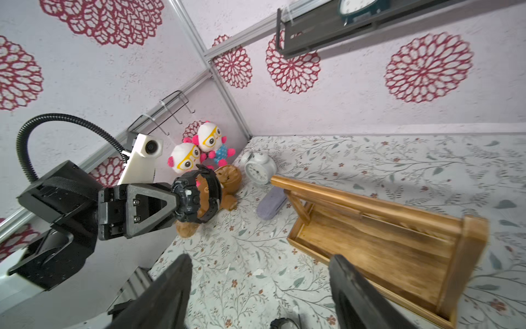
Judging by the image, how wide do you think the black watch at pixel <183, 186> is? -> 5.8 centimeters
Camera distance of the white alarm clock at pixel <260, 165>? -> 61.8 centimeters
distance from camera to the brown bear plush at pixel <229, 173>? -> 70.6 centimeters
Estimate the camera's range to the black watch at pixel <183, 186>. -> 24.6 centimeters
